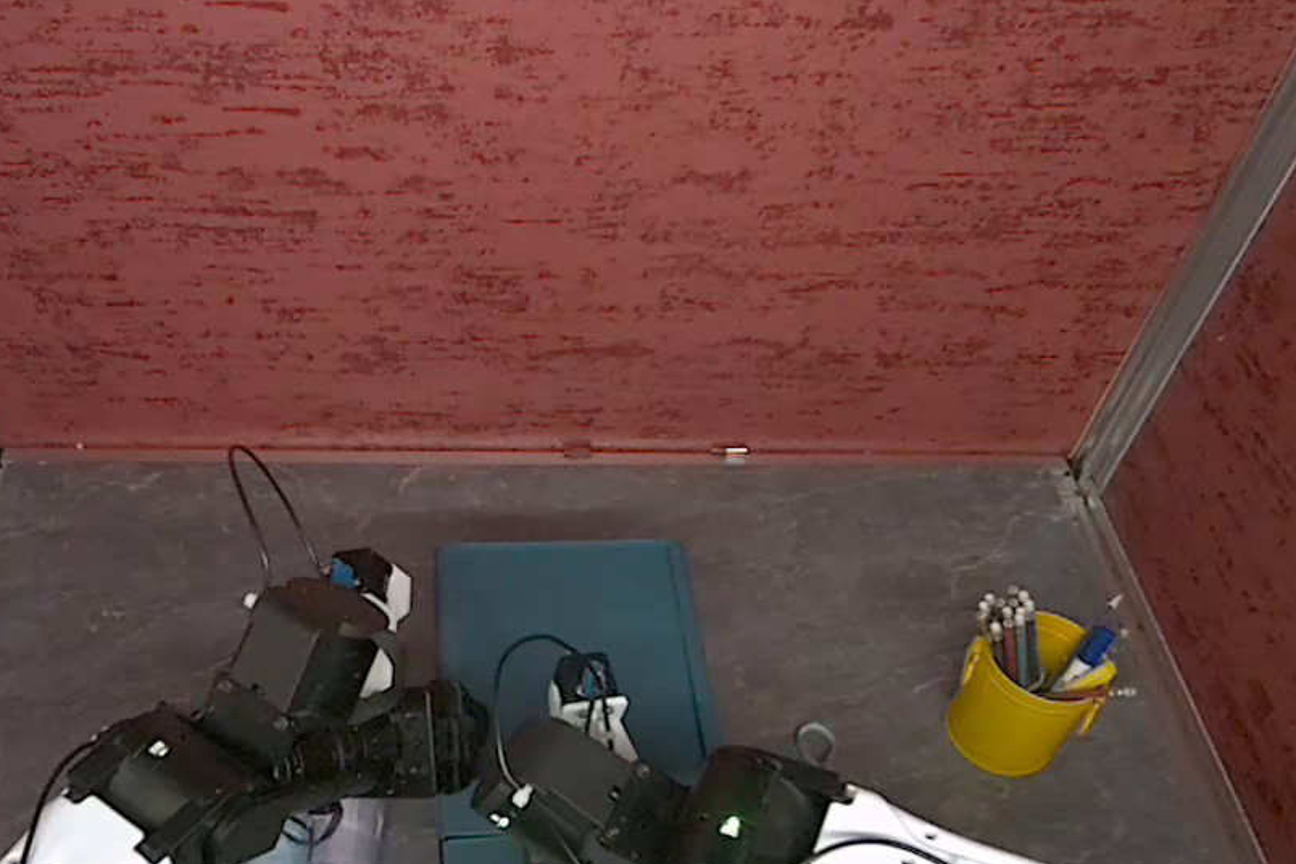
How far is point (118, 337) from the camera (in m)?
1.151
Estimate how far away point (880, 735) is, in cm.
103.1
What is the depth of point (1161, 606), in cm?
116.4
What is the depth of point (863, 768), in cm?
99.8
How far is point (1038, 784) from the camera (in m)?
1.012
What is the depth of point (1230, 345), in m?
1.056
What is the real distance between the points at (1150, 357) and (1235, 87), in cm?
26.5
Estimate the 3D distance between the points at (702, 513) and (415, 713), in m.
0.602
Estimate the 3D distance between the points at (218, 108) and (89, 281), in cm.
23.5
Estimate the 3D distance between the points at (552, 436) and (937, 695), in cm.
47.1
